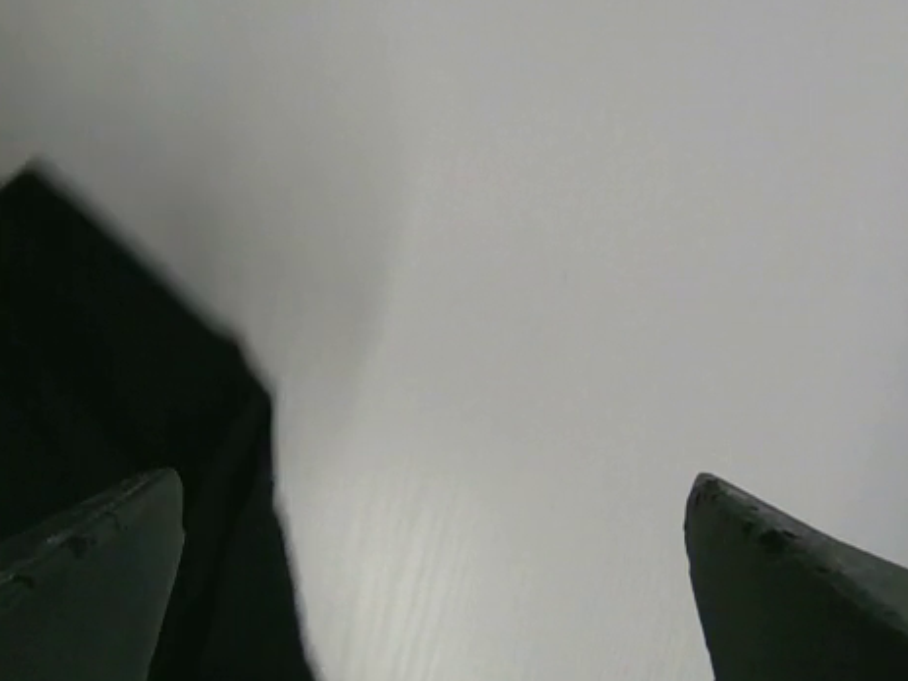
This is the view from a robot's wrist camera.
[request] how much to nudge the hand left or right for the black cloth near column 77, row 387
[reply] Left by 7.8 cm
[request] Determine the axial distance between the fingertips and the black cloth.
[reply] 3.8 cm
